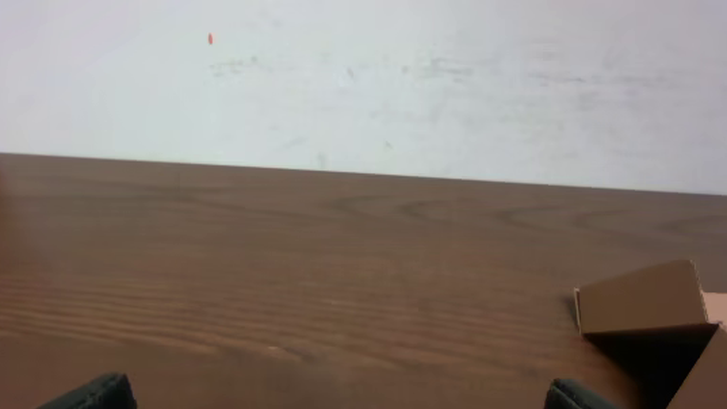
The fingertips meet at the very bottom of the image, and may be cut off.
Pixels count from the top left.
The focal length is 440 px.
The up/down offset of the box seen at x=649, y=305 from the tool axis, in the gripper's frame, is 9 centimeters down.
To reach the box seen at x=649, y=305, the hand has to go right.
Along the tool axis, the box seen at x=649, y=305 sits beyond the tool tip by 16 centimeters.
